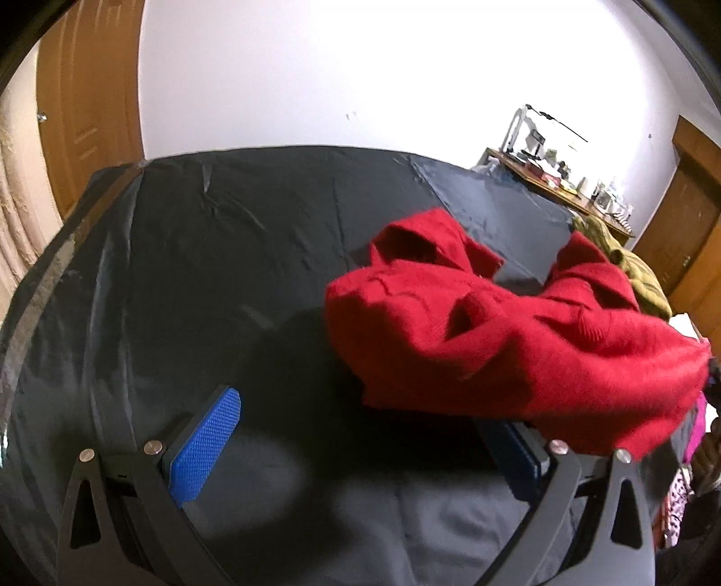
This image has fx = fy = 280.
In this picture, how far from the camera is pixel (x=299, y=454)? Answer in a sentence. In camera coordinates, pixel (x=299, y=454) has a depth of 14.7 cm.
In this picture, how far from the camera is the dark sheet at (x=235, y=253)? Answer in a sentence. In camera coordinates, the dark sheet at (x=235, y=253) has a depth of 24.2 cm.
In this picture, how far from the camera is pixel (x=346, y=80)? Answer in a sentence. In camera coordinates, pixel (x=346, y=80) has a depth of 113.1 cm.
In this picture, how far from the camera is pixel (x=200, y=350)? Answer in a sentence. In camera coordinates, pixel (x=200, y=350) has a depth of 17.6 cm.
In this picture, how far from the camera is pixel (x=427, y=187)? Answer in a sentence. In camera coordinates, pixel (x=427, y=187) has a depth of 41.5 cm.
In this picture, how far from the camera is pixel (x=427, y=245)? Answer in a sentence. In camera coordinates, pixel (x=427, y=245) has a depth of 24.8 cm.
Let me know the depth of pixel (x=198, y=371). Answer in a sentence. Looking through the camera, pixel (x=198, y=371) is about 16.6 cm away.
